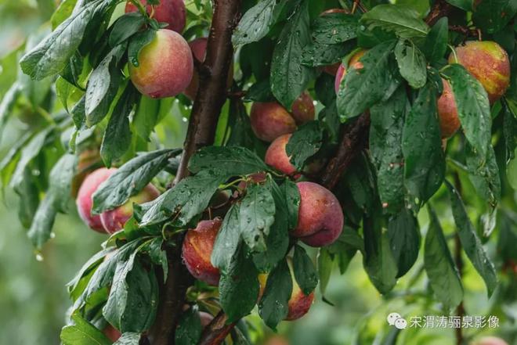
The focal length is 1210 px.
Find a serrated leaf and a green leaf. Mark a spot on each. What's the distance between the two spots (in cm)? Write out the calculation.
Serrated leaf: at (472, 242), depth ≈ 115.6 cm
Green leaf: at (388, 148), depth ≈ 92.9 cm
Difference in the image plane ≈ 13.5 cm
Depth difference = 115.6 - 92.9 = 22.7 cm
Total distance = √(difference in the image plane² + depth difference²) = √(13.5² + 22.7²) = 26.4 cm
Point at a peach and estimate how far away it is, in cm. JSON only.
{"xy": [163, 66], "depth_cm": 99.6}
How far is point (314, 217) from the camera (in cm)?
99.3
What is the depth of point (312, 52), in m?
0.99
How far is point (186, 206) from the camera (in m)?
0.97
